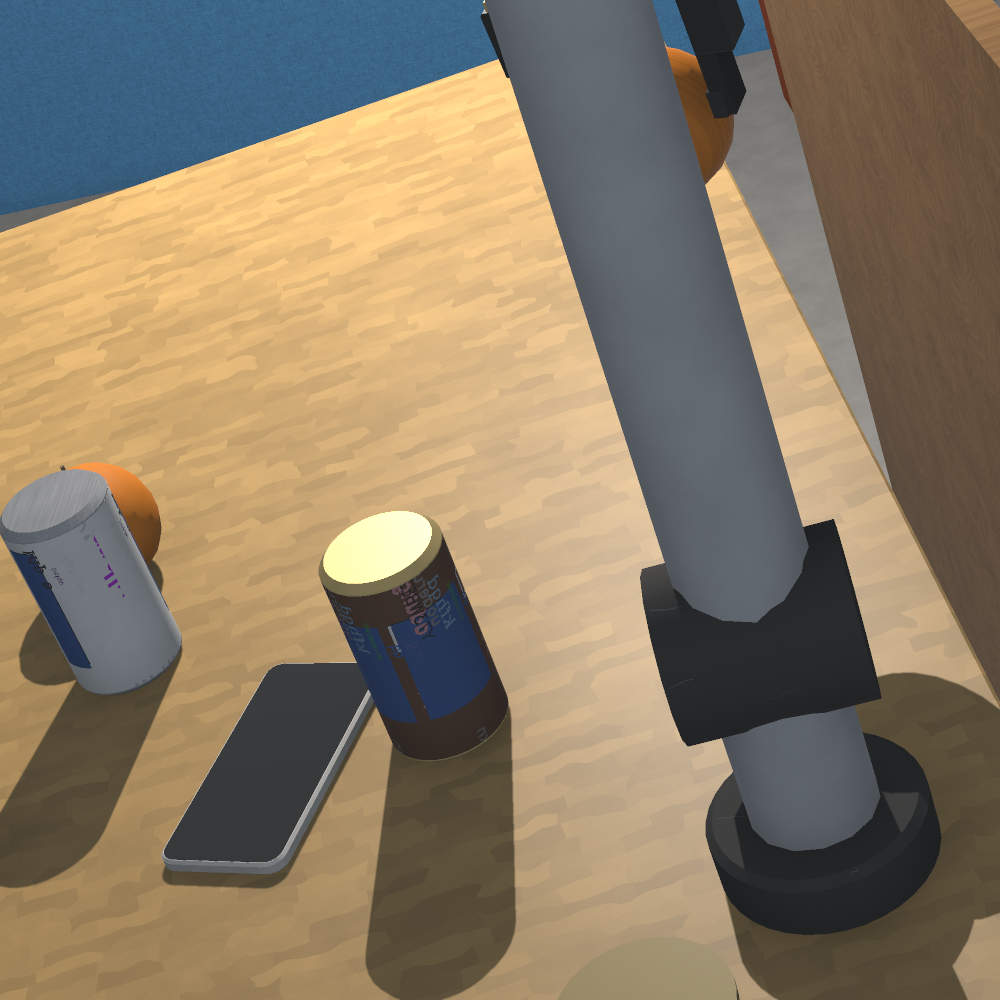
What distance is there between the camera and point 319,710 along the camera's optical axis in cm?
128.6

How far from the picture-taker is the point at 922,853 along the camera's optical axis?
1.05 metres

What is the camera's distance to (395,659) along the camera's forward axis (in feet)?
3.90

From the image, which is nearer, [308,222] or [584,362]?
[584,362]

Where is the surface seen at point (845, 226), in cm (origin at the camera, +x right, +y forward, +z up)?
(28.2, 191.8, 22.3)

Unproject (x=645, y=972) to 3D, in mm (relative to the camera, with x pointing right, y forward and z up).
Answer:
(66, 1062, -213)

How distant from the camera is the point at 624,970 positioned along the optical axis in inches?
42.01

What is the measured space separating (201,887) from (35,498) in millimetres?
260

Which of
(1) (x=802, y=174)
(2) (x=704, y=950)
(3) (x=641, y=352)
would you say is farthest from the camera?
(1) (x=802, y=174)

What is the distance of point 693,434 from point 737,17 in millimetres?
320

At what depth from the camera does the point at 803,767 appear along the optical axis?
1020 millimetres

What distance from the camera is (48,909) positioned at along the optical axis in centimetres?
123.3

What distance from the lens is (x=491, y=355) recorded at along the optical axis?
1554 mm

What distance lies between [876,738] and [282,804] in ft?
1.06

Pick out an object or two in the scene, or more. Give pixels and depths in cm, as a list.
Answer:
- can [90, 581]: 132.2 cm

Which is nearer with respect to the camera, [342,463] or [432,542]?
[432,542]

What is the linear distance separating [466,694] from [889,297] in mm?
712

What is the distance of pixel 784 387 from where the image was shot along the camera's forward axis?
55.80 inches
